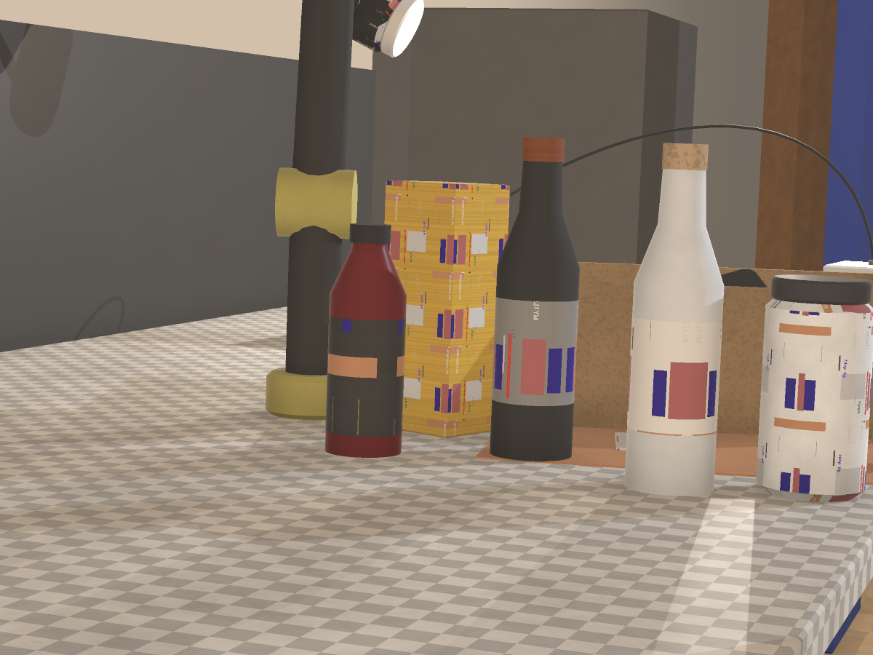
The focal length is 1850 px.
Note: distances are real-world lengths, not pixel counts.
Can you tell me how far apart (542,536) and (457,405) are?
0.363 meters

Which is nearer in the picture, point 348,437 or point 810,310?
point 810,310

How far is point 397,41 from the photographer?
189.6 cm

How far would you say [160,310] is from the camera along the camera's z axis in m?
2.182

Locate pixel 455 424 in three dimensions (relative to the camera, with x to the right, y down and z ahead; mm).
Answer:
(15, 75, 1432)

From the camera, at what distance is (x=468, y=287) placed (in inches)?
56.25

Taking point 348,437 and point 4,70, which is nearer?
point 348,437

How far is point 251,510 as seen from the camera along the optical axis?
1.120 meters

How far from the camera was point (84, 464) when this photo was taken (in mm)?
1255

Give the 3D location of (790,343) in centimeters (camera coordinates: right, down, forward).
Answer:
(23.1, 1.1, 120.9)

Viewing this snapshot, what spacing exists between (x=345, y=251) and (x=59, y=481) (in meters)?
1.514

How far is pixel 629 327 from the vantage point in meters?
1.490

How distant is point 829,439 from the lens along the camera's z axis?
1.206 meters

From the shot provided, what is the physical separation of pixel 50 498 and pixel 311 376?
0.390m

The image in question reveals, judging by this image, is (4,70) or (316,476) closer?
(316,476)

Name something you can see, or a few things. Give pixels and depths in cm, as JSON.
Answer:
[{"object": "jar", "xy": [387, 24], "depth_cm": 188.1}, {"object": "bottle", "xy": [536, 318], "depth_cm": 131.7}]

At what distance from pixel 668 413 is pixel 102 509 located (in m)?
0.372

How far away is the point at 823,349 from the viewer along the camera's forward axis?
1.200 m
